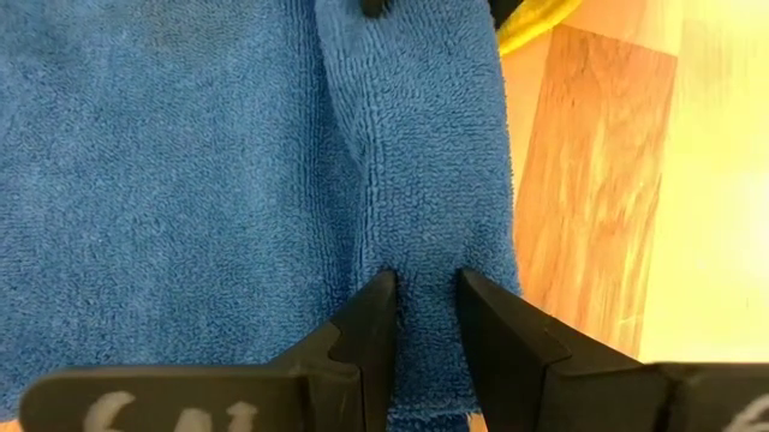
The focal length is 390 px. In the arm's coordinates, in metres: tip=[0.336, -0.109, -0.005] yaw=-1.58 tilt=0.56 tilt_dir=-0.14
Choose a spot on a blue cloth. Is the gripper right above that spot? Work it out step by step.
Blue cloth: pixel (255, 156)
Going straight down, the gripper lands at: (424, 287)
Error right in the picture ~ -0.050 m
Error up in the picture ~ 0.040 m
Picture right, in the arm's axes = (cos(yaw), sin(yaw)) = (cos(-1.58), sin(-1.58)) = (-0.009, -1.000)
Picture up, in the arm's axes = (-sin(yaw), cos(yaw)) = (1.000, -0.009)
Move = error right * picture right + error up * picture up = -0.050 * (-0.009, -1.000) + 0.040 * (1.000, -0.009) = (0.040, 0.050) m
Target = tip + move = (0.336, -0.109) + (0.040, 0.050) = (0.376, -0.059) m
Distance to move = sqrt(0.040**2 + 0.050**2) = 0.064 m
Lined up (within 0.02 m)? 0.064 >= 0.02, so no
